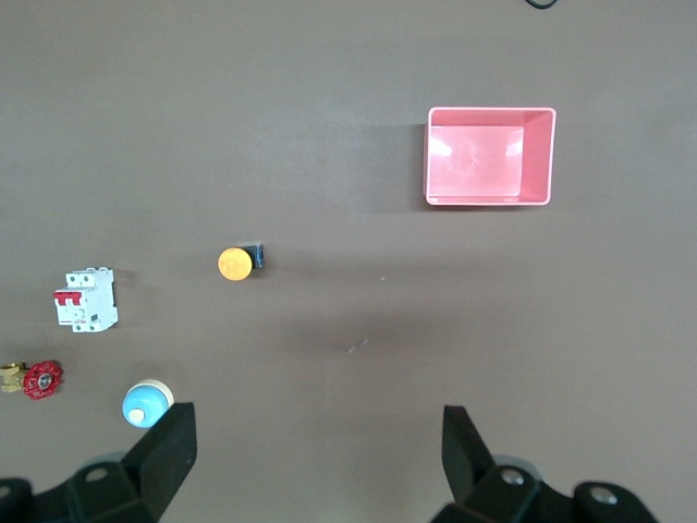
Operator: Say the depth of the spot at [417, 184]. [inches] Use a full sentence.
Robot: The spot at [417, 184] appears at a camera distance of 21.8 in.
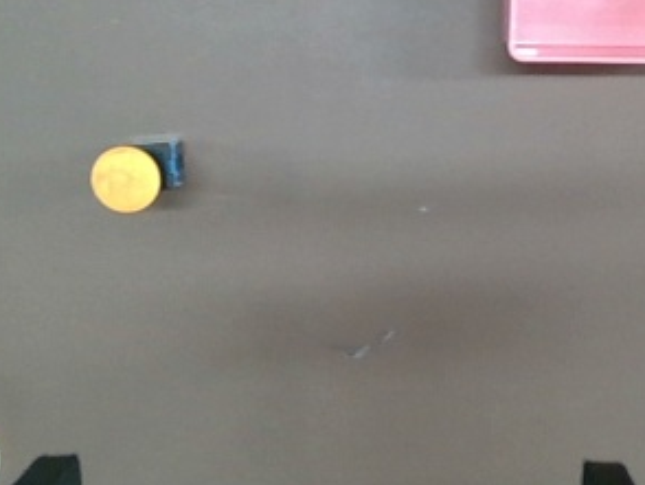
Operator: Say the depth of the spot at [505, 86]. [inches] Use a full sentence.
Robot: The spot at [505, 86] appears at a camera distance of 21.8 in.
